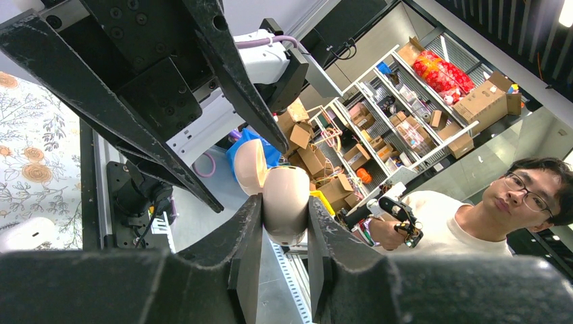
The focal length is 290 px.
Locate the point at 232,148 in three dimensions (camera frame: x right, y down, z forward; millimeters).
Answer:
(-187, -54, 973)

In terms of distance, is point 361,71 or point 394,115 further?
point 361,71

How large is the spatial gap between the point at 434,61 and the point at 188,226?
390.2 cm

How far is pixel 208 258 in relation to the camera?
0.070 m

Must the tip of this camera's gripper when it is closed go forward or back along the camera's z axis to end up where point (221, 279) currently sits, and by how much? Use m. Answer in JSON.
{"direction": "back", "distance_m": 0.094}

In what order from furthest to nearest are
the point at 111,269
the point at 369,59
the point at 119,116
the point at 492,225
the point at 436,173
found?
the point at 369,59 > the point at 436,173 > the point at 492,225 > the point at 119,116 > the point at 111,269

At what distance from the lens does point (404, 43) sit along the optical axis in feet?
13.929

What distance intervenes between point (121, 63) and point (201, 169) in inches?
27.35

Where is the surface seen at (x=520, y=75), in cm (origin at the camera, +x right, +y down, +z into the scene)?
(291.3, -111.7, 359.6)

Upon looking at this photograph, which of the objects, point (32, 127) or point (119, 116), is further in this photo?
point (32, 127)

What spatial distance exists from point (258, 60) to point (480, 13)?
465.7 cm

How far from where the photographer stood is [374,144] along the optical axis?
13.161 ft

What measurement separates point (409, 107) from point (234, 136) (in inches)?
132.63

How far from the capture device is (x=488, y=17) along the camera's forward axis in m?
3.689

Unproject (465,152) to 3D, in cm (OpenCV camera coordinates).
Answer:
(220.1, -15.9, 356.6)

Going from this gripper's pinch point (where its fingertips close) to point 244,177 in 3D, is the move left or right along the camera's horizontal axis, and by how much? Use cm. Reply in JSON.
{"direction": "left", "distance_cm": 2.0}

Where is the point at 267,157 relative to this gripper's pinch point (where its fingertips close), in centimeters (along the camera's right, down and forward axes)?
(-7.1, -4.6, 91.5)

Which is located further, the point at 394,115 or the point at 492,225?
the point at 394,115

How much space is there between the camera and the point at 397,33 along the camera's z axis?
4.292 metres

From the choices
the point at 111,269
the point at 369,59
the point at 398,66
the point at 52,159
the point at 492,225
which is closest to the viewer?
the point at 111,269

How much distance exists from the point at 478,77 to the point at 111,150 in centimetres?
453.6

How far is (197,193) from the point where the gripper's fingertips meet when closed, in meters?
0.047

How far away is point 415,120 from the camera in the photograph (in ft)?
12.027

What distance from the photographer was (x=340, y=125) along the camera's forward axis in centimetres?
421.8

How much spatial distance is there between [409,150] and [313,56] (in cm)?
305.8

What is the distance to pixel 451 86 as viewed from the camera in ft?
11.439

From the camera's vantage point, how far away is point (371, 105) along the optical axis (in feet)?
13.449
